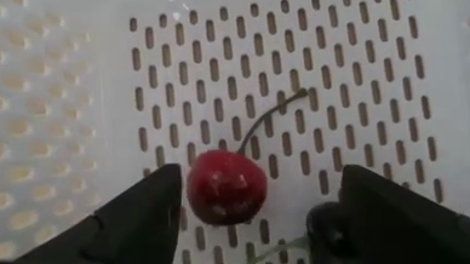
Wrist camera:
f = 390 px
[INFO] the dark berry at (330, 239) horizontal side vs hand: right
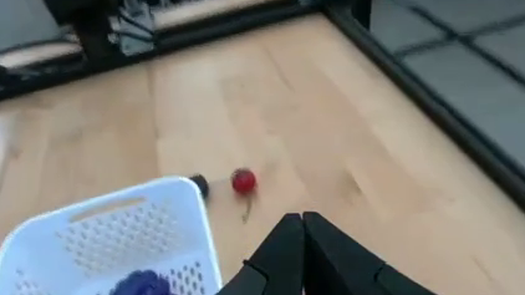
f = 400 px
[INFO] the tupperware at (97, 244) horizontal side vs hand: left
